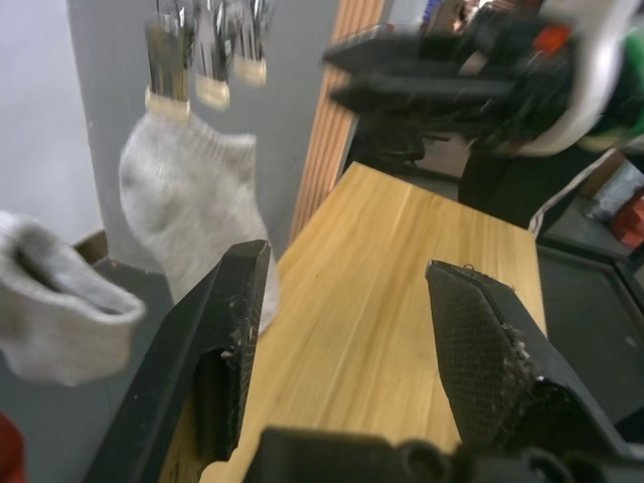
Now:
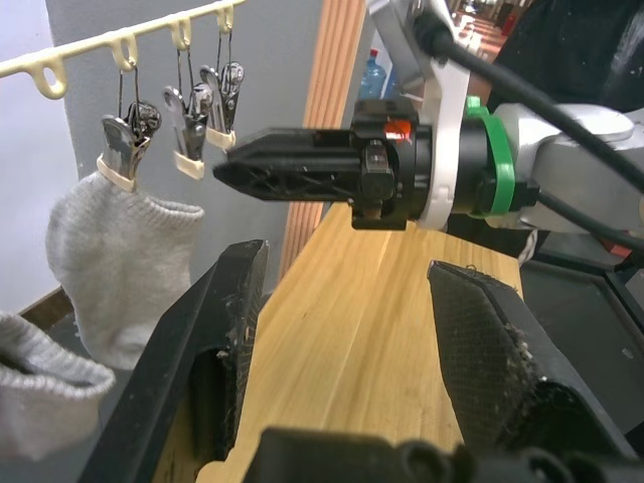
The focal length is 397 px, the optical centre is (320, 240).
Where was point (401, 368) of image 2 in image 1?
[415, 331]
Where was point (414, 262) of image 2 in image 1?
[429, 229]
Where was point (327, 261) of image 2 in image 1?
[341, 223]
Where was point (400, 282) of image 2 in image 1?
[416, 248]
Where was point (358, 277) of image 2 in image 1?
[373, 241]
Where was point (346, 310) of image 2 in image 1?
[360, 272]
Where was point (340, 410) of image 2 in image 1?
[352, 366]
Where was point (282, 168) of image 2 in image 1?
moved
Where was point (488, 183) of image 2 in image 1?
moved
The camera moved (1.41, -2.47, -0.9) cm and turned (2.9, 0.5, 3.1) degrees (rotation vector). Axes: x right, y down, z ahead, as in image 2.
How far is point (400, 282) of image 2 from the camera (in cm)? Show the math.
Match in image 1: (416, 248)
Lens distortion: small
Corrected for the turn = (416, 248) rotated by (-2.9, -0.5, -3.1) degrees = (413, 263)
Shift in y = 263 - 282 = -19 px
Pixels from centre = 263 - 240 = 23 px
Depth = (focal length × move down - pixels from centre × move ahead) / shift = (397 × (-2.47) - 23 × (-0.9)) / (-19) = (-980.59 - (-20.7)) / (-19) = -959.89 / (-19) = 50.5 cm
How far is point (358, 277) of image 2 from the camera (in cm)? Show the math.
Match in image 1: (373, 241)
Lens distortion: small
Corrected for the turn = (373, 241) rotated by (-2.9, -0.5, -3.1) degrees = (370, 258)
Shift in y = 258 - 277 = -19 px
Pixels from centre = 258 - 240 = 18 px
Depth = (focal length × move down - pixels from centre × move ahead) / shift = (397 × (-2.47) - 18 × (-0.9)) / (-19) = (-980.59 - (-16.2)) / (-19) = -964.39 / (-19) = 50.8 cm
